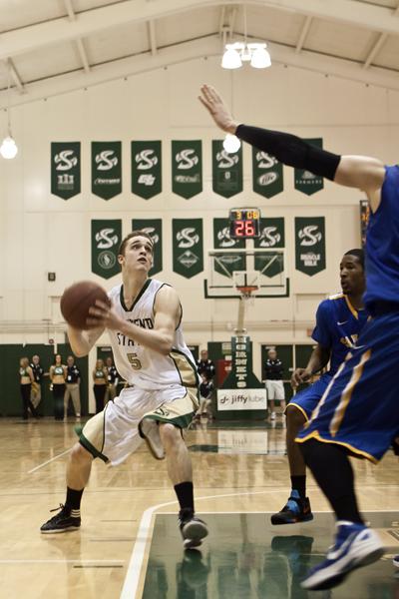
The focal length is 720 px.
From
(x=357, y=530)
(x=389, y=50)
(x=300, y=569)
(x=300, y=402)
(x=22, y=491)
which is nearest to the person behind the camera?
(x=357, y=530)

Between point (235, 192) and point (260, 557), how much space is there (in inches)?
729

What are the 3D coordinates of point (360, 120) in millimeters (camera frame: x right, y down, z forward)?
(4996, -5553, 22422)

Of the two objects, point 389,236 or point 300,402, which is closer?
point 389,236

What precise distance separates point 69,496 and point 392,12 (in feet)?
52.0

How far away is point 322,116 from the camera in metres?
22.4

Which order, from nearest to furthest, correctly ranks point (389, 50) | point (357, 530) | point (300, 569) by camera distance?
1. point (357, 530)
2. point (300, 569)
3. point (389, 50)

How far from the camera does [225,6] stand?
66.1ft

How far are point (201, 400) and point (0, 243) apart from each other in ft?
26.8

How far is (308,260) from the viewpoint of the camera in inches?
864

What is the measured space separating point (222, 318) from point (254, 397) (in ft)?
16.6

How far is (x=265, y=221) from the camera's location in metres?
22.0

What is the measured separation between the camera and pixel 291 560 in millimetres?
4145

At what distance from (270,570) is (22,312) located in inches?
744

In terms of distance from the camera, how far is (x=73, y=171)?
22219mm

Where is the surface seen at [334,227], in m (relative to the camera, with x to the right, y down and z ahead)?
(4.12, -2.21, 22.06)

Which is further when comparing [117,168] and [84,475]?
[117,168]

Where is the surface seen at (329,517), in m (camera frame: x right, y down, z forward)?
(0.97, 1.63, 5.40)

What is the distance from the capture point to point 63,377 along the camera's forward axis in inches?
794

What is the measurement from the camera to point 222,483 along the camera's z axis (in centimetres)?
766

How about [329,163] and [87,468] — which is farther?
[87,468]

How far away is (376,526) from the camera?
16.4 ft

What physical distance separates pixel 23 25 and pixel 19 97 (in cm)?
481
